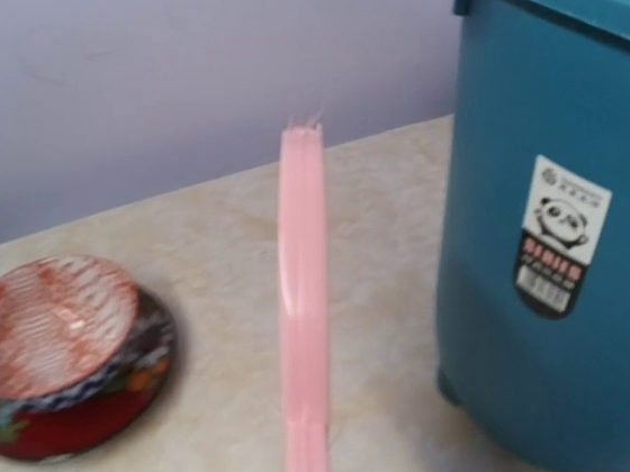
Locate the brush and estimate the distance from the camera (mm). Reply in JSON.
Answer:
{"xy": [305, 277], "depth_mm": 106}

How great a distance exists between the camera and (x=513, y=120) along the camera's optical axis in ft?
0.660

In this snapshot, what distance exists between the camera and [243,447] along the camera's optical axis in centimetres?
33.5

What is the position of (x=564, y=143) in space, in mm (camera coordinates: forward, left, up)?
(182, -83, 31)

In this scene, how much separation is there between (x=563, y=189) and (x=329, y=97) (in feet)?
1.503

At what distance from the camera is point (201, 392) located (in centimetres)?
36.7

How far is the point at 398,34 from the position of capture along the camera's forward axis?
2.015 feet

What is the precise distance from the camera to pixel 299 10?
54.6 centimetres

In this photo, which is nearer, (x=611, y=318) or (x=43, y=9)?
(x=611, y=318)

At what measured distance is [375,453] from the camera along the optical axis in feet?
1.093

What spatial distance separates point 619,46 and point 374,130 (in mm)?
536

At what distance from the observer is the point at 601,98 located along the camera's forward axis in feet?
0.530

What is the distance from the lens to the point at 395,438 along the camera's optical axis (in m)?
0.340

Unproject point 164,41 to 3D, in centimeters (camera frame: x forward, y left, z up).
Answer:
(50.2, 13.7, 18.0)

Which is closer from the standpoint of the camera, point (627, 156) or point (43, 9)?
point (627, 156)

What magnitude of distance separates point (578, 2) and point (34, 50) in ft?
1.471

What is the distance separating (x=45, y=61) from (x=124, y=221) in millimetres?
160
